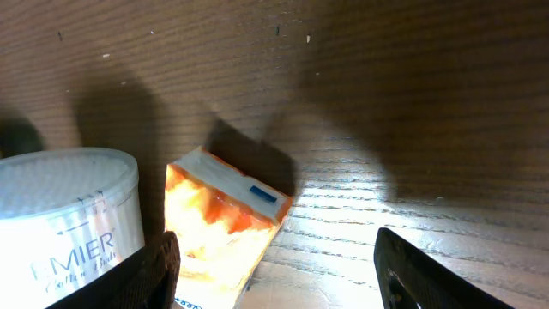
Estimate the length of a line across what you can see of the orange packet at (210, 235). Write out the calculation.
Physical span ~ 4.5 cm
Edges: (164, 209), (258, 262)
Apparent span = sqrt((258 - 164)**2 + (262 - 209)**2) = 108 px
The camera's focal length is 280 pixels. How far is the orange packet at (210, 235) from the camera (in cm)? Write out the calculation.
Depth = focal length * physical span / apparent span = 280 * 4.5 / 108 = 11.7 cm
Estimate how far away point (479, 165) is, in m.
0.094
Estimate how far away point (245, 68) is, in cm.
11.9
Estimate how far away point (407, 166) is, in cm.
10.3
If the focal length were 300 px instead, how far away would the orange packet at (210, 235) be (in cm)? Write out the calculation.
Depth = focal length * physical span / apparent span = 300 * 4.5 / 108 = 12.5 cm
